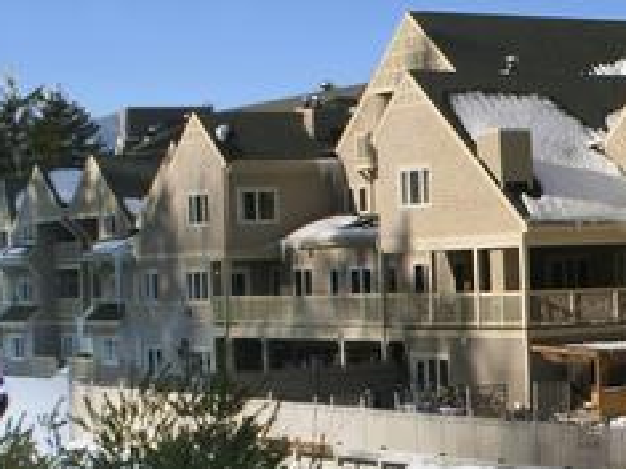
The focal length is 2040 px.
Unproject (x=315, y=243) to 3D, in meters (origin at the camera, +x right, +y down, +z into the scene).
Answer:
(0.10, 0.26, 56.63)

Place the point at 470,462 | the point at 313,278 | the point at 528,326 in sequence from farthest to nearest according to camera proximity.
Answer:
1. the point at 313,278
2. the point at 528,326
3. the point at 470,462

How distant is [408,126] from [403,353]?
5.98 metres

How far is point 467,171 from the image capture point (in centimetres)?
5029

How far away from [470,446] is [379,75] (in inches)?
1000

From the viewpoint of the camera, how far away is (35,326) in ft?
245

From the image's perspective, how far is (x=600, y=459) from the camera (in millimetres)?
35163

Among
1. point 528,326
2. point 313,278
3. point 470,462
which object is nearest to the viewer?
point 470,462

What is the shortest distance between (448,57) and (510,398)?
14.8m

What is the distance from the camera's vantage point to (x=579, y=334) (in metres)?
47.8

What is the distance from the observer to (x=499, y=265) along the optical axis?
49535 mm

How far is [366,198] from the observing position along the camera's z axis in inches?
2284

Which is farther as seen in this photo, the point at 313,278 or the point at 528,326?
the point at 313,278

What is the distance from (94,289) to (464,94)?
2333cm

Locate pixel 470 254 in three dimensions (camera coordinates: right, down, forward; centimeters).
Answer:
(396, 49, 5160)

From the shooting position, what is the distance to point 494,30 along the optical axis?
62559 millimetres

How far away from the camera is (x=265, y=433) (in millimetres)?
23274

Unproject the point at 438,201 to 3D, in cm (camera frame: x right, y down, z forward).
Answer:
(315, -85, 5162)

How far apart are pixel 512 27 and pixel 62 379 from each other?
17.7 metres

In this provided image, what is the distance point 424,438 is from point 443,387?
10695 mm

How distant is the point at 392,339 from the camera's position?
53.1 meters

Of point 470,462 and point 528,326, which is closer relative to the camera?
point 470,462

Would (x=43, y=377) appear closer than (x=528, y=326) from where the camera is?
No
